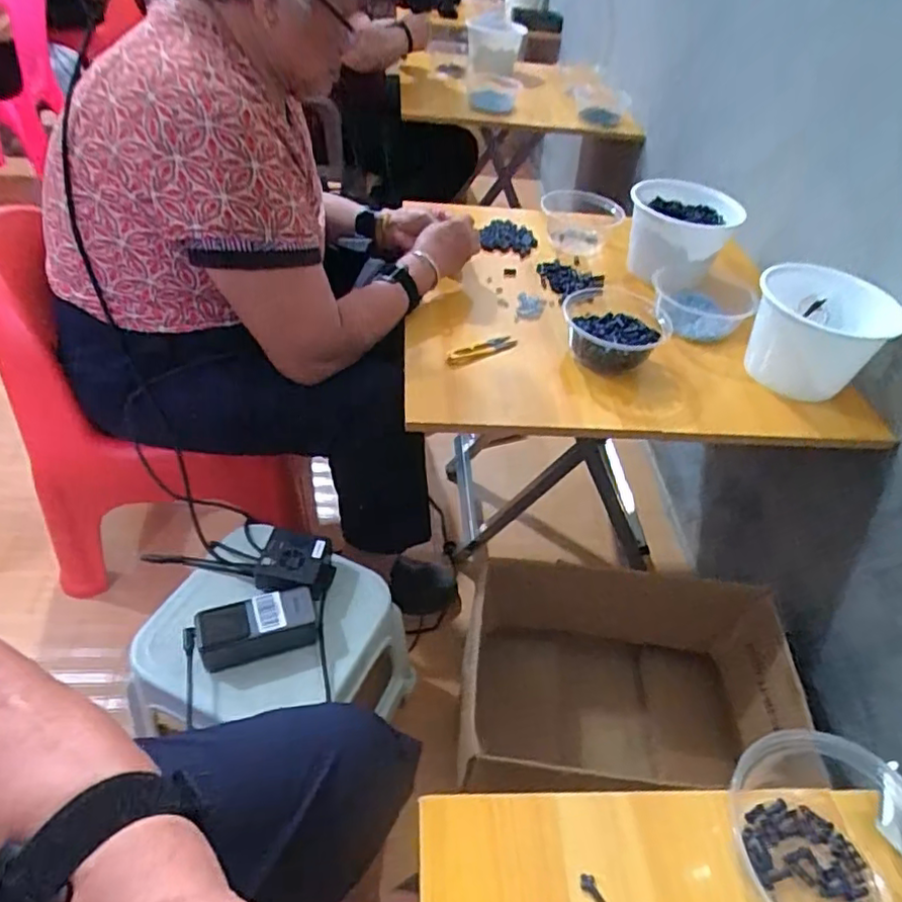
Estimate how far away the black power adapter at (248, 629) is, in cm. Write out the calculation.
Edge pixels: (196, 645), (316, 610)
True size ≈ 14.4 cm
Apparent size = √((316 - 196)² + (645 - 610)²) = 125 px
Focal length ≈ 640 px
Distance = focal length × true size / apparent size = 640 × 14.4 / 125 = 73.7 cm
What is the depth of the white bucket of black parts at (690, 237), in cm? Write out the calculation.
Edge pixels: (632, 216), (747, 216)
True size ≈ 17.5 cm
Apparent size = 747 - 632 = 115 px
Distance = focal length × true size / apparent size = 640 × 17.5 / 115 = 97.4 cm
